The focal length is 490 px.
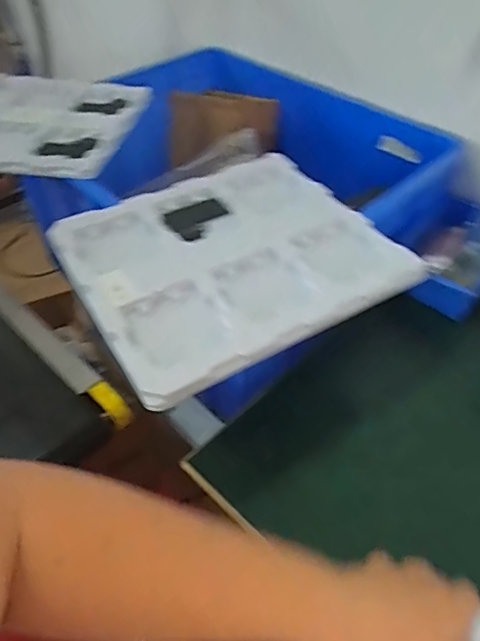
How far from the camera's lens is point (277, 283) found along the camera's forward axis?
0.507 m

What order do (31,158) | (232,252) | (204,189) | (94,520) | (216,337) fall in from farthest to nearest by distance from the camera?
(31,158), (204,189), (232,252), (216,337), (94,520)

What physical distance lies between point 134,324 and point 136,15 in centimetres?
119.1

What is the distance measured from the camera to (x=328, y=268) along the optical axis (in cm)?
52.0

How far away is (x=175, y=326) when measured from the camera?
465 millimetres

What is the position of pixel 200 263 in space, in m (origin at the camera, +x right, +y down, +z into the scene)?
(-0.041, -0.060, 0.520)

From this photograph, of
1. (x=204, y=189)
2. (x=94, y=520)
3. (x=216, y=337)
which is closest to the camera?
(x=94, y=520)

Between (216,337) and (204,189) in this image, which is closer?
(216,337)

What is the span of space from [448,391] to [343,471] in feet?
0.531

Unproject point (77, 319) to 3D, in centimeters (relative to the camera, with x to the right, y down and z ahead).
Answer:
(-40.0, -0.3, 120.5)

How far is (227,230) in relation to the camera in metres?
0.568

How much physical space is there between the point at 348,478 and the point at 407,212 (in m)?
0.398

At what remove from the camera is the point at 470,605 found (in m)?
0.321

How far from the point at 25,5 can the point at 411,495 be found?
105.3 centimetres

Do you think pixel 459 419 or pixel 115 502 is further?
pixel 459 419

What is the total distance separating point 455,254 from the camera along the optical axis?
0.705m

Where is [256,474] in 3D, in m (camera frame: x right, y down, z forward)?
(0.019, 0.178, 0.566)

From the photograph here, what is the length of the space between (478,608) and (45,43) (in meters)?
1.291

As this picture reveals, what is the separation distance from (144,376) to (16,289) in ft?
5.407

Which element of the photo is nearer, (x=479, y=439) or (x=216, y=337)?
(x=216, y=337)

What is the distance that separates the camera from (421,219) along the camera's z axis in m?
0.746

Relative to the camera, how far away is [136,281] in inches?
19.54

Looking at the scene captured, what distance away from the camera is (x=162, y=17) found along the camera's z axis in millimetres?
1365
